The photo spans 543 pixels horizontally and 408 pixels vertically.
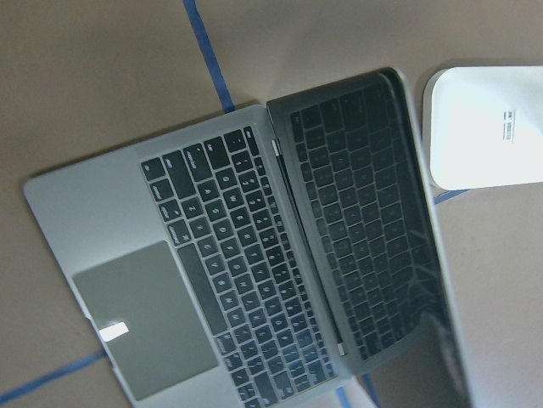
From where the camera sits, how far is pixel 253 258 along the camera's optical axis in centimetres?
37.8

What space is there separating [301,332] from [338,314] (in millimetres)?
42

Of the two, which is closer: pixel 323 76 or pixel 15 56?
pixel 15 56

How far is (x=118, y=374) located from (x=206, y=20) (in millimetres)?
328

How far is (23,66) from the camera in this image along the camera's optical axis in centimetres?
30.9

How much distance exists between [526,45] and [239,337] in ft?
1.377

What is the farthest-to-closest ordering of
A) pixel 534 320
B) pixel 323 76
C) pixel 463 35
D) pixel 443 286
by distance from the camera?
1. pixel 534 320
2. pixel 463 35
3. pixel 323 76
4. pixel 443 286

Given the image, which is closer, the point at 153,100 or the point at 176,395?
the point at 153,100

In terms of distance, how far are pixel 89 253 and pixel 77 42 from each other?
17.5 cm

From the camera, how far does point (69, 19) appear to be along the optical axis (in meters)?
0.310

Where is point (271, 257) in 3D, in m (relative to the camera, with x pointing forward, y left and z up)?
(0.383, 0.000, -0.050)

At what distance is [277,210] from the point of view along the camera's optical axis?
375mm

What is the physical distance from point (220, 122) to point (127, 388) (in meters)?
0.263

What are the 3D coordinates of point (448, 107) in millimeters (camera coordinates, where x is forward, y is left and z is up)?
(386, -173, 96)

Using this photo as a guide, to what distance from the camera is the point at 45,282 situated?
0.343 metres

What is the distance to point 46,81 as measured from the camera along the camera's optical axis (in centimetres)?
31.5

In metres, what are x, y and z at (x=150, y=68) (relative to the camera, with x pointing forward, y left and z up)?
(0.331, 0.102, 0.115)

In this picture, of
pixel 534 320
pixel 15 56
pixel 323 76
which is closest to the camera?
pixel 15 56

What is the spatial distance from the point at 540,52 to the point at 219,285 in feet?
1.345

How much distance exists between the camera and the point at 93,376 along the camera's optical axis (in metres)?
0.370

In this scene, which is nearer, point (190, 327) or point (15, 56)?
point (15, 56)

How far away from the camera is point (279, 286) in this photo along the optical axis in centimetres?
39.0

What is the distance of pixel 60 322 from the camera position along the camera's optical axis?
353mm
